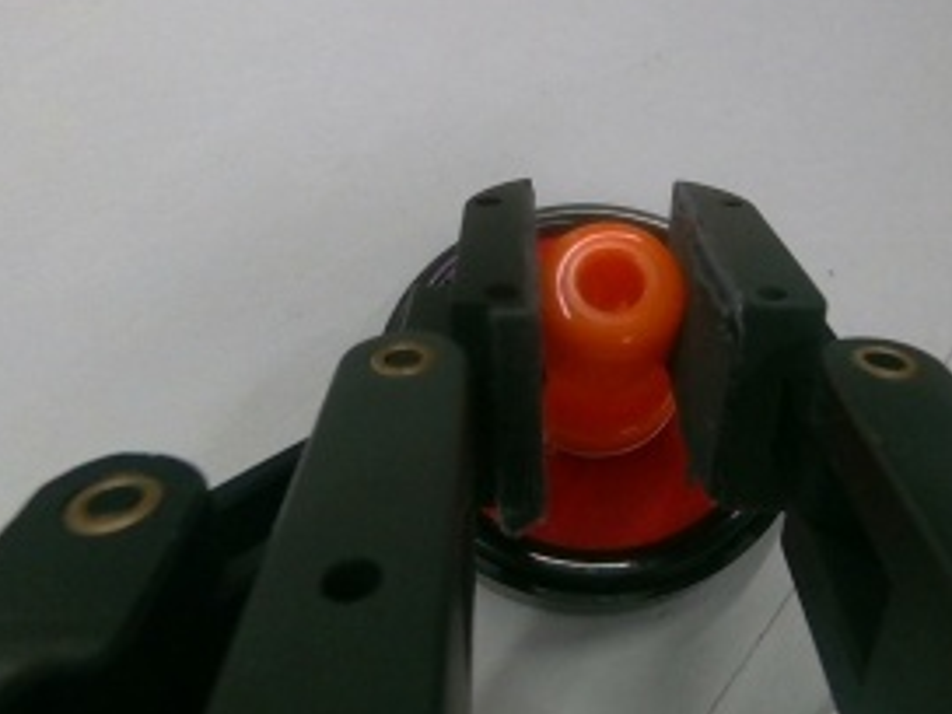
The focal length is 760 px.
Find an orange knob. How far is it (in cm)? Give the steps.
Position in the image: (607, 267)
Edge pixels: (611, 225), (616, 452)
Apparent size = sqrt((616 - 611)^2 + (452 - 225)^2) = 227 px
Actual size: about 3.1 cm
Distance = focal length * actual size / apparent size = 760 * 3.1 / 227 = 10.4 cm
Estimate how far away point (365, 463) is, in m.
0.06
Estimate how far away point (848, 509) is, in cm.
7.0
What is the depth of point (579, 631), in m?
0.11
